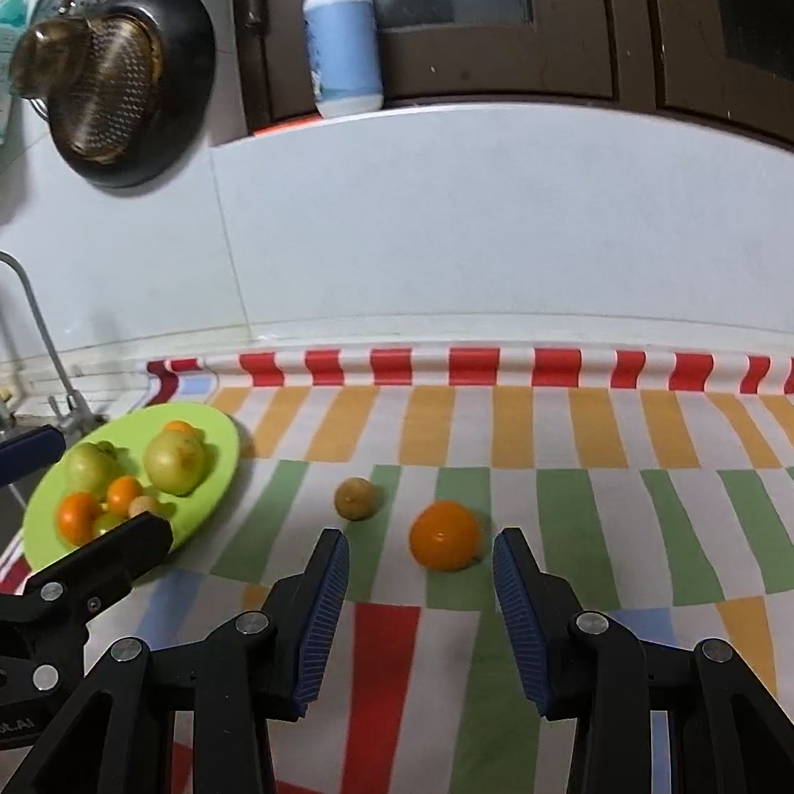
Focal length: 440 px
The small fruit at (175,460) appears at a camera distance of twenty-eight centimetres.
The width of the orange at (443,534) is four centimetres.
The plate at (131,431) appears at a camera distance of thirty-six centimetres.
